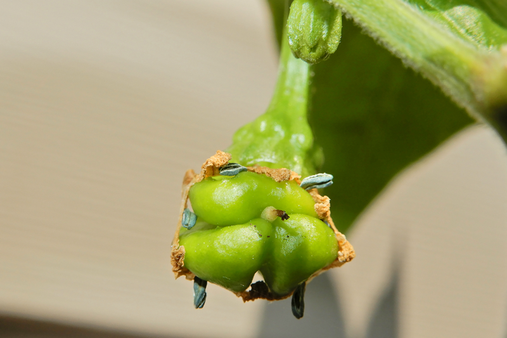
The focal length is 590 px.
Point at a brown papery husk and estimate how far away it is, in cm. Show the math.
Pixel: (278, 177)
Edges: (180, 206), (353, 248)
Apparent size = √((353 - 180)² + (248 - 206)²) = 178 px
True size ≈ 1.1 cm
Depth = focal length × true size / apparent size = 590 × 1.1 / 178 = 3.6 cm
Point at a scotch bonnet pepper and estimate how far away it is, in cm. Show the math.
Pixel: (255, 231)
Edges: (180, 219), (353, 250)
Apparent size = √((353 - 180)² + (250 - 219)²) = 176 px
True size ≈ 1.0 cm
Depth = focal length × true size / apparent size = 590 × 1.0 / 176 = 3.4 cm
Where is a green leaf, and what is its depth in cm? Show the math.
Pixel: (372, 120)
Edges: (348, 227), (382, 48)
Apparent size = √((382 - 348)² + (227 - 48)²) = 182 px
True size ≈ 1.6 cm
Depth = focal length × true size / apparent size = 590 × 1.6 / 182 = 5.2 cm
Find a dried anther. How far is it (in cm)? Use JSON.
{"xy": [298, 300], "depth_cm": 3.8}
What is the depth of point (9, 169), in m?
0.058
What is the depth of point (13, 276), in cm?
5.6
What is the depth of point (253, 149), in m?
0.038
